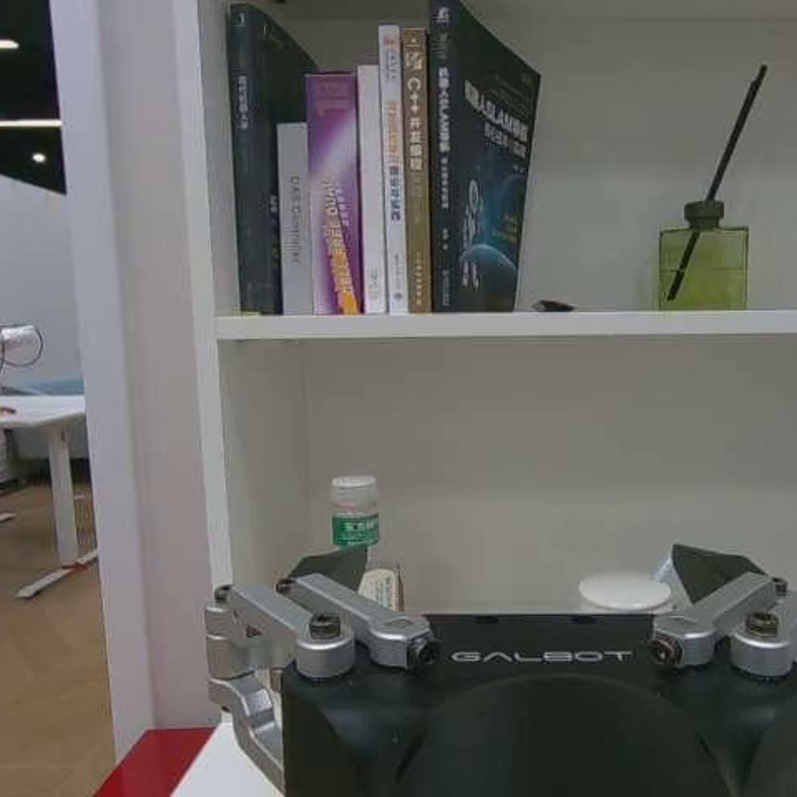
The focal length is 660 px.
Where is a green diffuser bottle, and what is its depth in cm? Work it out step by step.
Pixel: (704, 253)
Edge pixels: (660, 255), (746, 255)
Size in pixels = 746 - 660 = 86 px
Real size ~ 8.7 cm
Depth = focal length * real size / size in pixels = 660 * 8.7 / 86 = 66.8 cm
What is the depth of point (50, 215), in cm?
484.0
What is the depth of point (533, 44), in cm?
71.2
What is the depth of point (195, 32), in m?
0.490
